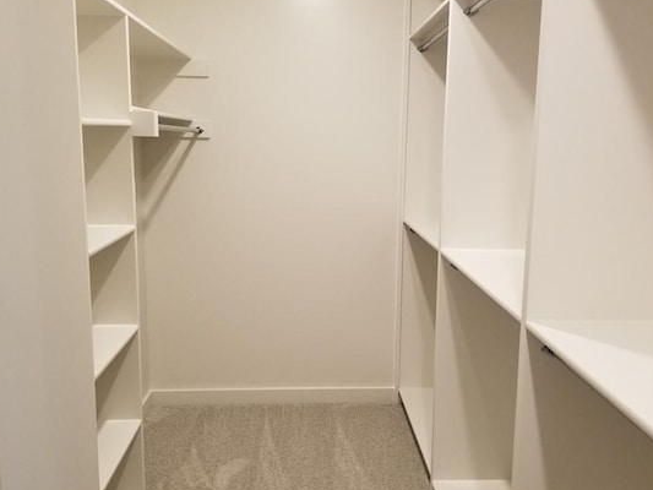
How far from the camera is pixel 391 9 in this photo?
2.91 metres

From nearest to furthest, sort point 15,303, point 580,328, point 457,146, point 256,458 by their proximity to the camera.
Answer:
1. point 580,328
2. point 15,303
3. point 457,146
4. point 256,458

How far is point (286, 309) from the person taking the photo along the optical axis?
317cm

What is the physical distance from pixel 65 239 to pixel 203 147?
152 cm

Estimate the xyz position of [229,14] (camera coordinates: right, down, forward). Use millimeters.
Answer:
(-495, -1181, 2889)

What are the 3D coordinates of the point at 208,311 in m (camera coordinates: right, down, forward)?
(-0.65, 0.37, 3.16)

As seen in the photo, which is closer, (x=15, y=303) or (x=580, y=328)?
(x=580, y=328)

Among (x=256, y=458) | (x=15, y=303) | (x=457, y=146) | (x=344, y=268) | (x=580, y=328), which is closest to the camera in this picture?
(x=580, y=328)

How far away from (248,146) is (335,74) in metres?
0.59

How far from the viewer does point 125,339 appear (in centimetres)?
192

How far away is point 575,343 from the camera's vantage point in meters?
1.22

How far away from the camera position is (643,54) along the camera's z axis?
1263mm

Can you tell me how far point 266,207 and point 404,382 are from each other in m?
1.26

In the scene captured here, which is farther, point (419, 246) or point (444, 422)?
point (419, 246)

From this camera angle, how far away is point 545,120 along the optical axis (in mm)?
1291

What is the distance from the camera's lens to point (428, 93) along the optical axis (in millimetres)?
2938

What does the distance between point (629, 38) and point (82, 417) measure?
5.69 feet

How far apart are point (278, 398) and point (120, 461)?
4.49 feet

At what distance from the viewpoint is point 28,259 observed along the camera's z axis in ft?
5.10

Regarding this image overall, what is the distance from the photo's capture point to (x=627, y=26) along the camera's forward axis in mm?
1254

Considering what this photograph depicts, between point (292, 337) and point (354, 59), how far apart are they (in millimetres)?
1553

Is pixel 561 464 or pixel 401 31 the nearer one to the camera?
pixel 561 464

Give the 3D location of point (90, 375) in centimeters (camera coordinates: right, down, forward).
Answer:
(-68, 37, 163)
